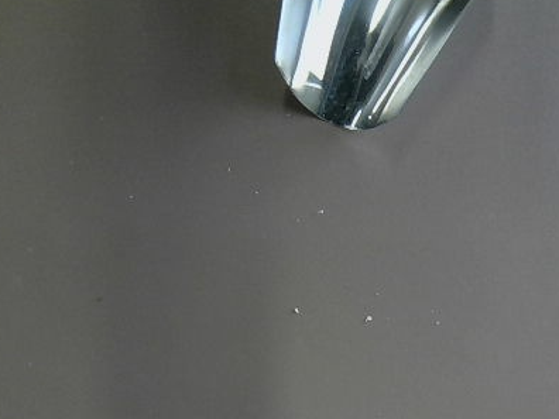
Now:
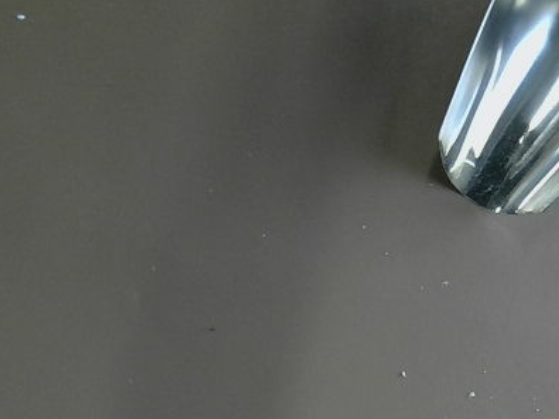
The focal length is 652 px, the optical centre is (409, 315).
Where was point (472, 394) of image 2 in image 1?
[369, 318]
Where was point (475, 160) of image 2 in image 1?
[319, 81]
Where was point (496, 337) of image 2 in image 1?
[382, 257]
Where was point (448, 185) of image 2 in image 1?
[305, 112]
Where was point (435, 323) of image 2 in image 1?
[319, 253]
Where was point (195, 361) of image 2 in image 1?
[88, 333]
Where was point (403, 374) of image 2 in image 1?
[296, 310]
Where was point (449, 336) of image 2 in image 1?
[335, 264]
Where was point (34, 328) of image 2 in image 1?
out of view
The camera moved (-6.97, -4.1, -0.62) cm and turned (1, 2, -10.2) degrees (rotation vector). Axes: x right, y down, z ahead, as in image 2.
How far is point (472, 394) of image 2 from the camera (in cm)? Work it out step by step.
Match in image 1: (369, 318)
Lens distortion: small
Without the rotation = (369, 318) rotated by (-1, -2, 10.2) degrees = (345, 320)
Disparity in x = 345 − 472 = -127 px
Pixels from centre = 345 − 409 = -64 px
Depth = (focal length × move right − pixels from centre × move ahead) ÷ disparity = (652 × (-6.97) − (-64) × (-0.62)) ÷ (-127) = (-4544.44 − 39.68) ÷ (-127) = -4584.12 ÷ (-127) = 36.1 cm
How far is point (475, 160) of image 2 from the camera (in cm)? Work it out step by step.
Match in image 1: (319, 81)
Lens distortion: small
Without the rotation = (319, 81) rotated by (-1, -2, 10.2) degrees = (338, 79)
Disparity in x = 338 − 475 = -137 px
Pixels from centre = 338 − 409 = -71 px
Depth = (focal length × move right − pixels from centre × move ahead) ÷ disparity = (652 × (-6.97) − (-71) × (-0.62)) ÷ (-137) = (-4544.44 − 44.02) ÷ (-137) = -4588.46 ÷ (-137) = 33.5 cm
